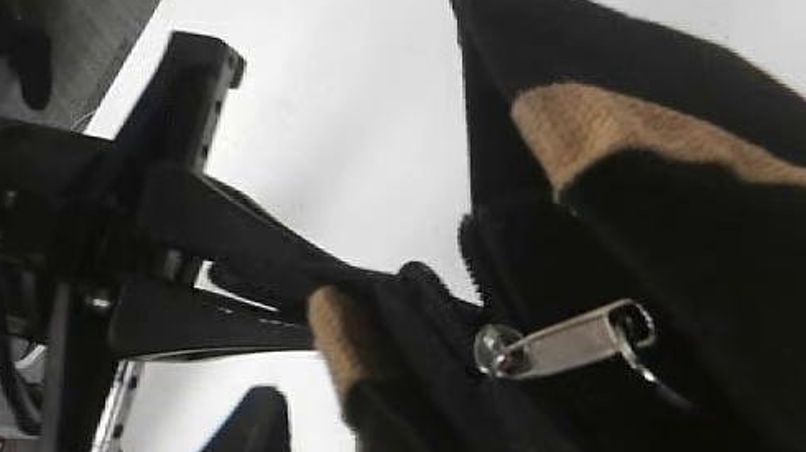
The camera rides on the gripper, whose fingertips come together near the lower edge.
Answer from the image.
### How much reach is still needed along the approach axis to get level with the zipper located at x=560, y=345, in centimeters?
1.3 cm

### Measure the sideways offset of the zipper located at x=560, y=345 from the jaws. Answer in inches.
Right 1.1 in

